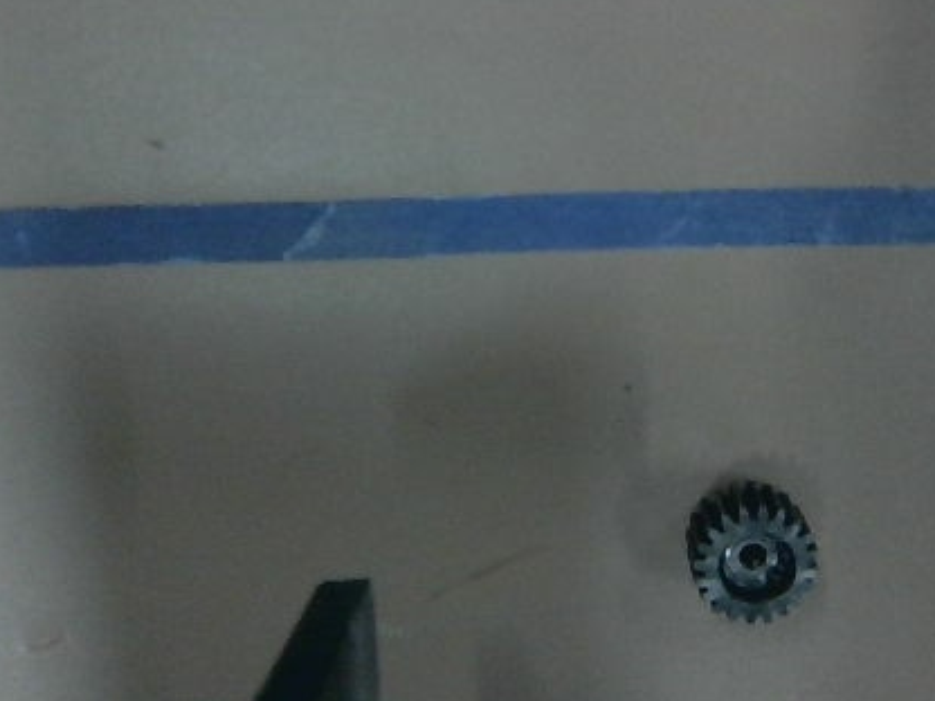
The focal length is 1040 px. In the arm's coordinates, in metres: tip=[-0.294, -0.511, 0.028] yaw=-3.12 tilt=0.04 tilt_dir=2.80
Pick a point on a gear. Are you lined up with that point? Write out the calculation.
Gear: pixel (751, 540)
Spot straight below the gripper: (660, 534)
Error right in the image: about 0.016 m
Error up in the image: about 0.001 m
Image right, in the arm's axes = (cos(yaw), sin(yaw)) = (cos(-3.12), sin(-3.12)) = (-1.000, -0.022)
Image up, in the arm's axes = (-sin(yaw), cos(yaw)) = (0.022, -1.000)
Move = error right * image right + error up * image up = 0.016 * (-1.000, -0.022) + 0.001 * (0.022, -1.000) = (-0.016, -0.001) m
Target = tip + move = (-0.294, -0.511) + (-0.016, -0.001) = (-0.310, -0.512) m
Length of the move = sqrt((-0.016)^2 + (-0.001)^2) = 0.016 m
Lined up (within 0.02 m)? 0.016 < 0.02, so yes
